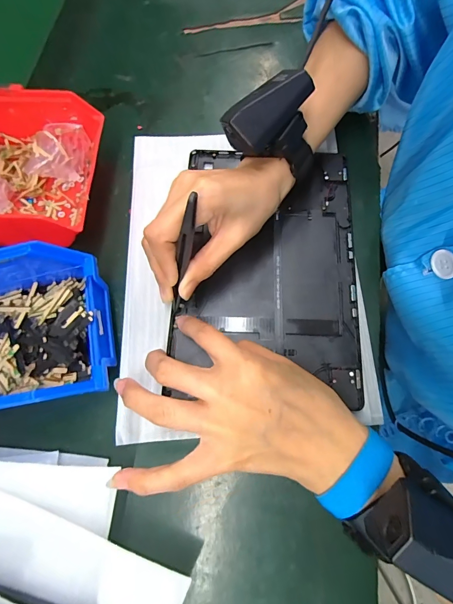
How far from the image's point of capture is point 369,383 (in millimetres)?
258

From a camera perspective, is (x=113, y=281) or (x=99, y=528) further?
(x=113, y=281)

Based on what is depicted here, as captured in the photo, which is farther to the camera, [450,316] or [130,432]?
[130,432]

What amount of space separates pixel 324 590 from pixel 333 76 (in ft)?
1.26

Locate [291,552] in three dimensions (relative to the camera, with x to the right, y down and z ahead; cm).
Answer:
(4.8, 17.4, 23.9)

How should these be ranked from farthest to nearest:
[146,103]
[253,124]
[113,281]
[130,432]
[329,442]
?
[146,103]
[113,281]
[130,432]
[253,124]
[329,442]

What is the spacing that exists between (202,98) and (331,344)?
11.48 inches

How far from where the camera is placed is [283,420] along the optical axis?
20.0 cm

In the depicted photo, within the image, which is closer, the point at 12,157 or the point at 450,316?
the point at 450,316

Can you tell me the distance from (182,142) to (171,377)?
0.24 metres

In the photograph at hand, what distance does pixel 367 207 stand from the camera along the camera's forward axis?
299mm

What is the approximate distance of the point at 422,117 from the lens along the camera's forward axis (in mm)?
224

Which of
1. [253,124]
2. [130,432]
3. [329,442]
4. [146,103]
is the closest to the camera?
[329,442]

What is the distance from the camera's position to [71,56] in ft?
1.20

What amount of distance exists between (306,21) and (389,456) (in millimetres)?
396

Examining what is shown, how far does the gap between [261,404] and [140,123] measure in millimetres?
309

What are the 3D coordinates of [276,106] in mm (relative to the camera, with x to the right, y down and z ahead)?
(37, -141, 225)

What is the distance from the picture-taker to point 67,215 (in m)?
0.32

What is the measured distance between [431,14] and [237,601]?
1.463 ft

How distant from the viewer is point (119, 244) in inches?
12.32

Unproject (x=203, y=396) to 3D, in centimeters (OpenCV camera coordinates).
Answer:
(-1.2, 5.7, 20.9)

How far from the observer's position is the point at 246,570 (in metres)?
0.24

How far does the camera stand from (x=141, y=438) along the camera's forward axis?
26.1 cm
